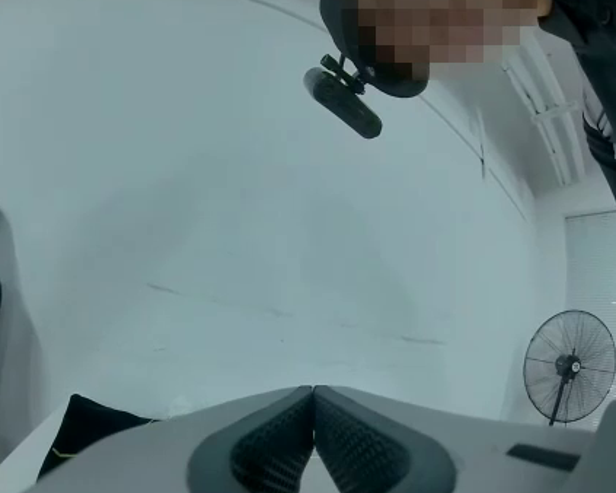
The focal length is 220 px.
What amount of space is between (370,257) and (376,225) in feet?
0.339

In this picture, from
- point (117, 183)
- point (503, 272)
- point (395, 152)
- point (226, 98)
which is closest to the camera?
point (117, 183)

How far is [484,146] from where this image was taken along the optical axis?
3.728ft

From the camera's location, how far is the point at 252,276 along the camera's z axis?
1.592 feet

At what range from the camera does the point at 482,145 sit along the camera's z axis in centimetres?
112.9

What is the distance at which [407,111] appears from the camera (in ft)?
2.648

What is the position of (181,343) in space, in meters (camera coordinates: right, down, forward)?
(-0.272, 0.199, 0.399)

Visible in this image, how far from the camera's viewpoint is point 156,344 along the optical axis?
37.8cm

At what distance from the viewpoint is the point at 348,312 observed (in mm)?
581

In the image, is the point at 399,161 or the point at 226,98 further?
the point at 399,161

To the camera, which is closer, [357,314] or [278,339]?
[278,339]

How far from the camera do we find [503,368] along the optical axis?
108.3 cm

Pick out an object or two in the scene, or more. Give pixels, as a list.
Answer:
- fan (570,363)

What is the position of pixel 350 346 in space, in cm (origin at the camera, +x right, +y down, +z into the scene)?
(12.0, 27.9, 56.9)

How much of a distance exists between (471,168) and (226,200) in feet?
3.973

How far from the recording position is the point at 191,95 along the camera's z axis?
1.545ft

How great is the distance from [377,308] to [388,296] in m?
0.055

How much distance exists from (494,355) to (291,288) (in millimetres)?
1408
